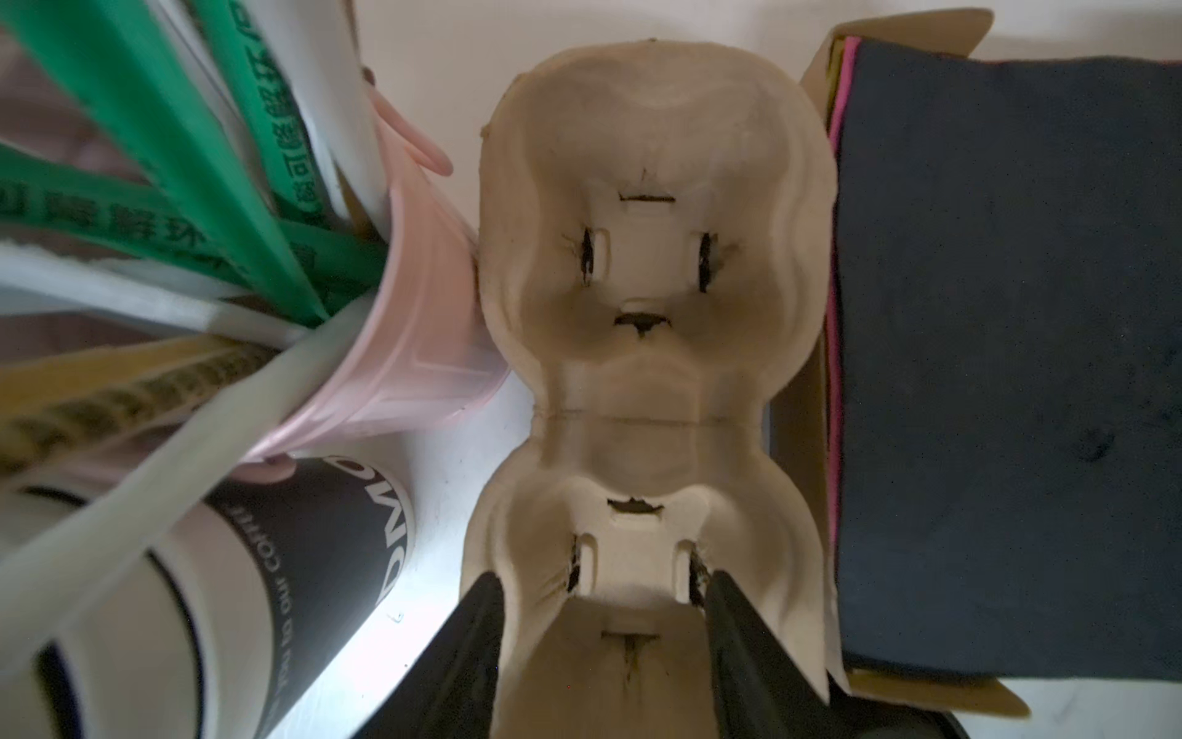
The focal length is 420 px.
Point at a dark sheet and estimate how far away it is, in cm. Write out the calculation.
Pixel: (1007, 237)
Edges: (1008, 63), (1008, 674)
Apparent span = 674 - 63 = 611 px
True span ≈ 19.2 cm
Depth = focal length · true span / apparent span = 420 · 19.2 / 611 = 13.2 cm
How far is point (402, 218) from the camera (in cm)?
8.1
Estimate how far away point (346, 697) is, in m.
0.183
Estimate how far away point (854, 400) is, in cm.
14.2
